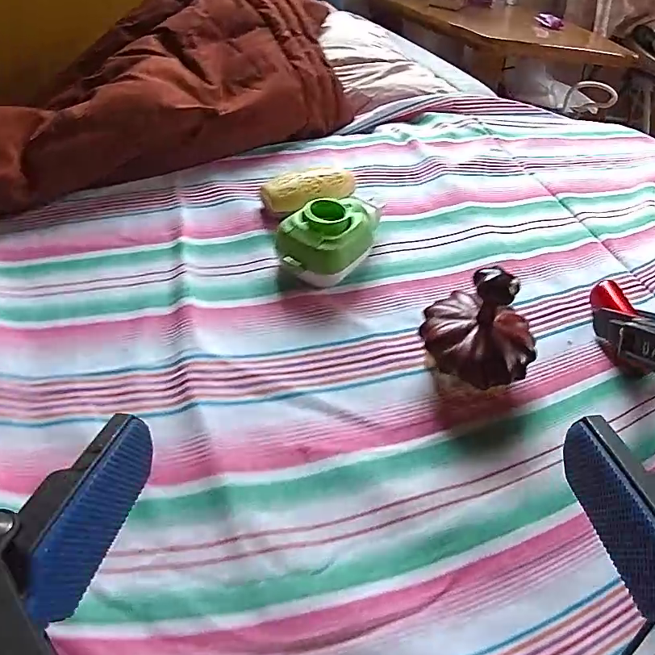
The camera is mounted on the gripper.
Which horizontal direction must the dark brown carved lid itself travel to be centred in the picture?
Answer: left
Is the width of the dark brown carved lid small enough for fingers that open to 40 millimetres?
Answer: no
